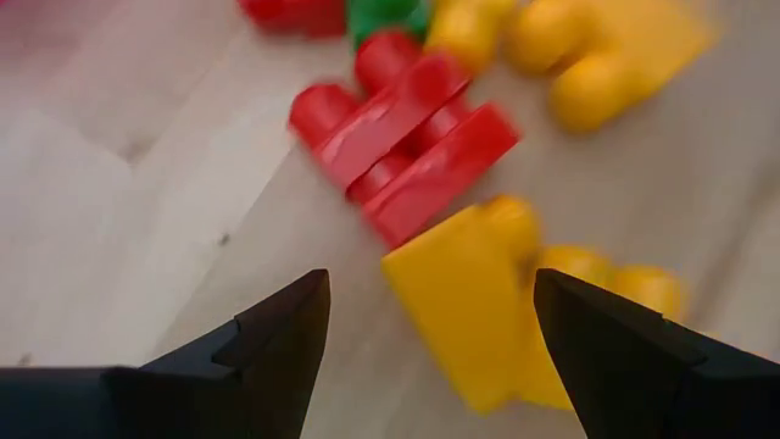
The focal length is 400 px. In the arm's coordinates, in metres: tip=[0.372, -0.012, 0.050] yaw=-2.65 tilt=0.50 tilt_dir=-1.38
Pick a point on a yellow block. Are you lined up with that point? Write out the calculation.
Yellow block: pixel (469, 304)
Going straight down, the gripper lands at: (415, 289)
Offset right in the picture ≈ 0.019 m
Offset up in the picture ≈ -0.005 m
Picture right, in the arm's axes = (cos(yaw), sin(yaw)) = (cos(-2.65), sin(-2.65)) = (-0.882, -0.472)
Picture up, in the arm's axes = (-sin(yaw), cos(yaw)) = (0.472, -0.882)
Move = offset right × picture right + offset up × picture up = 0.019 × (-0.882, -0.472) + (-0.005) × (0.472, -0.882) = (-0.019, -0.005) m
New position = tip + move = (0.372, -0.012) + (-0.019, -0.005) = (0.353, -0.017) m
Length of the move = √((-0.019)² + (-0.005)²) = 0.01965 m
Lined up (within 0.02 m)? 0.01965 < 0.02, so yes
